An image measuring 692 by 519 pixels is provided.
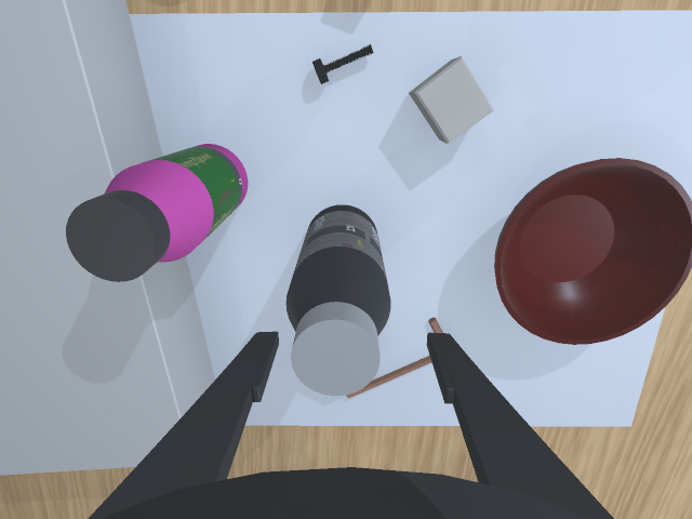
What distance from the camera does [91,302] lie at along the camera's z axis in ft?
0.718

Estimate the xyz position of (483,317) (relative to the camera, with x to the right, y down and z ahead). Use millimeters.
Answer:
(91, 38, 284)

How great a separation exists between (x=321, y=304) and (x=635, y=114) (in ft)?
0.699

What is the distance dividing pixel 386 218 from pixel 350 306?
4.74 inches

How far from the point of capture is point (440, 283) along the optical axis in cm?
27.6

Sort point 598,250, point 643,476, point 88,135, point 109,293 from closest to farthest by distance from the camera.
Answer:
1. point 88,135
2. point 109,293
3. point 598,250
4. point 643,476

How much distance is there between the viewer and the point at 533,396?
306mm

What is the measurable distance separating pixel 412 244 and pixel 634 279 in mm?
132

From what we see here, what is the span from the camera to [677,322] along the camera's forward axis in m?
0.284

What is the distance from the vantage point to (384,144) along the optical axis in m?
0.246

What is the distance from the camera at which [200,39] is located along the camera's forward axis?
22.8cm

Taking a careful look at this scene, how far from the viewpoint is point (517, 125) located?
9.50 inches

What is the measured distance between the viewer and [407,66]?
231 millimetres

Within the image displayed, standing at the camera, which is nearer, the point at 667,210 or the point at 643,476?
the point at 667,210

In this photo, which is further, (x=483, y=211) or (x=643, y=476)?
(x=643, y=476)

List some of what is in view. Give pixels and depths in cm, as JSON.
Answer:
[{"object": "bottle", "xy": [338, 302], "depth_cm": 15.1}, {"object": "box", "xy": [56, 317], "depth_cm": 22.2}, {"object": "block", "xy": [451, 100], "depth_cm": 21.3}, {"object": "bolt", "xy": [338, 63], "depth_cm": 22.4}, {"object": "hex key", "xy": [401, 370], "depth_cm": 29.5}, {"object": "bowl", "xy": [595, 251], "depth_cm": 26.3}]

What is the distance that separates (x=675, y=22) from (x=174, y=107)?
269 millimetres

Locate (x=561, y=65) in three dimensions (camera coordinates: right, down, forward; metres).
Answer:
(0.115, -0.104, 0.230)
